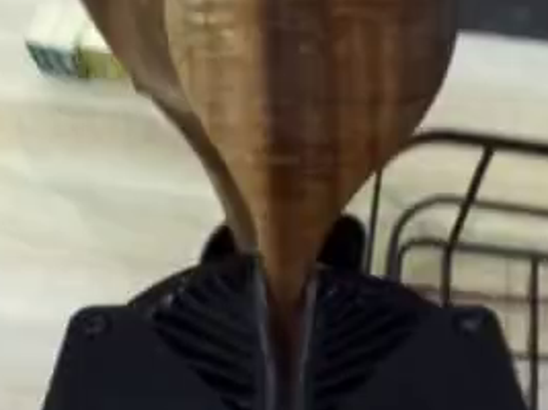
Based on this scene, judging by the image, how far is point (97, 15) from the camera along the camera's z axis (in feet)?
0.66

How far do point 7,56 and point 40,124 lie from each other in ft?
0.18

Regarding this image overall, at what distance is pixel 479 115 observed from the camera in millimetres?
423

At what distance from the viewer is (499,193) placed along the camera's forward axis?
402mm

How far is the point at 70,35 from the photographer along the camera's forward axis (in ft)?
1.36

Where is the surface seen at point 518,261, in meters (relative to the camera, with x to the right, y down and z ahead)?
(0.125, 0.029, 0.383)

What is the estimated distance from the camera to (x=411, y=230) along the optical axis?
1.282ft

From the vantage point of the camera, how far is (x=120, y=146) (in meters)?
0.42

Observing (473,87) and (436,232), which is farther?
(473,87)

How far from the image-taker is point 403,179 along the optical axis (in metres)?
0.41

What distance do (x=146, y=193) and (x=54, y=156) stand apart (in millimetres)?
58

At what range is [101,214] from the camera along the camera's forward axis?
39.7 cm

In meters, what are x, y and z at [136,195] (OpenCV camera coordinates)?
(-0.074, -0.005, 0.402)

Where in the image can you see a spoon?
[308,33]

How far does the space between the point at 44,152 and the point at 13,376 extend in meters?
0.12

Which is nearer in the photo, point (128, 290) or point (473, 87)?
point (128, 290)

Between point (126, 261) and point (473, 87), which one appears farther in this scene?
point (473, 87)

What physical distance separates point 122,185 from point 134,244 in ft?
0.12
